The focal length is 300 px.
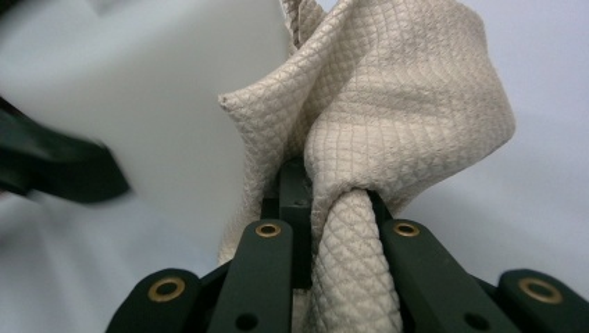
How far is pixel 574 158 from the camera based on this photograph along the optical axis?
0.133 metres

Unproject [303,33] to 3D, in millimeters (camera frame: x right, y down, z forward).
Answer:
(3, -43, 97)

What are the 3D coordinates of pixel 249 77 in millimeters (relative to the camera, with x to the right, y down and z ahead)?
(-14, -28, 94)

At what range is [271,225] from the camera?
77 millimetres

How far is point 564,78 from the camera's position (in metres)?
0.158

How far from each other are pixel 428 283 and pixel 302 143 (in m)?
0.065

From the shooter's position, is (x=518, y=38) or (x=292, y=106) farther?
(x=518, y=38)

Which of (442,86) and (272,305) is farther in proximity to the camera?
(442,86)

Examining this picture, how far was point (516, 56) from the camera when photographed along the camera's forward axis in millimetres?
176

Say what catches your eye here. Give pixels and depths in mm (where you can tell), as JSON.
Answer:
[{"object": "white cup", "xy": [146, 89]}, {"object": "cloth", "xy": [388, 131], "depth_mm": 86}]

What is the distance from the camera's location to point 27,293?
0.184 meters

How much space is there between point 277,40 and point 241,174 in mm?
47

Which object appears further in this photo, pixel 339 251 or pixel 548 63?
pixel 548 63

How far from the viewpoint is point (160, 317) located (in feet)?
0.171

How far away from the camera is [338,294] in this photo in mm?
64

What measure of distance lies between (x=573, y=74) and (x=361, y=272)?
6.96 inches

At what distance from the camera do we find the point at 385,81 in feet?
0.286

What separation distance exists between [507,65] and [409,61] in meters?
0.128
